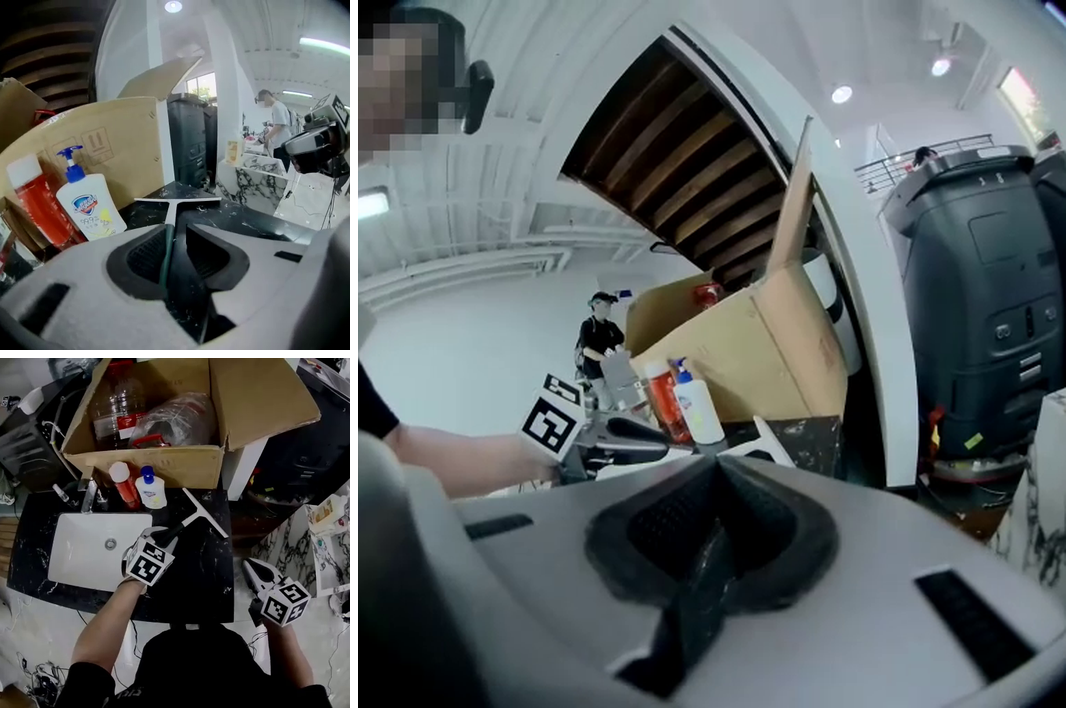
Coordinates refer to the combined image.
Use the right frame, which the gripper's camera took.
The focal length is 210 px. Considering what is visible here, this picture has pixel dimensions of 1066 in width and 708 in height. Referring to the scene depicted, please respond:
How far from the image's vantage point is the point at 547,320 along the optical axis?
6.868 feet

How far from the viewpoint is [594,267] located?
8.676ft

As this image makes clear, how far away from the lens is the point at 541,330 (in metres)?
2.010

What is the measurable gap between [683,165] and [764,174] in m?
0.659

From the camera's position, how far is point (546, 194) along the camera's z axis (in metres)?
1.208

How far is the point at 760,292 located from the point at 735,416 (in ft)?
0.989

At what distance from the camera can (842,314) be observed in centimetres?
111.8

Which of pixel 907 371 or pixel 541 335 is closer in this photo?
pixel 907 371

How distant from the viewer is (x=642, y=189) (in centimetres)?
151.2

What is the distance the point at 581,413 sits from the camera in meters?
0.206

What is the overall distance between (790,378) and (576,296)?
9.519ft

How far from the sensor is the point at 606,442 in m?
0.232

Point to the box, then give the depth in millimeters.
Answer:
(751,348), 381 millimeters

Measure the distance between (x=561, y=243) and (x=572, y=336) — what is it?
1.109 m

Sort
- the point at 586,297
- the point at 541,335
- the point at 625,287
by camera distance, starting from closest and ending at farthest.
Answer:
the point at 541,335 < the point at 586,297 < the point at 625,287

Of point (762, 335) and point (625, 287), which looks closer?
point (762, 335)

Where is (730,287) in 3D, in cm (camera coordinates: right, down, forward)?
(25.9, -91.7, 282.4)

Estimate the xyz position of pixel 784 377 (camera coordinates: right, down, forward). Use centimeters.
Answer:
(13.4, 4.3, 37.3)
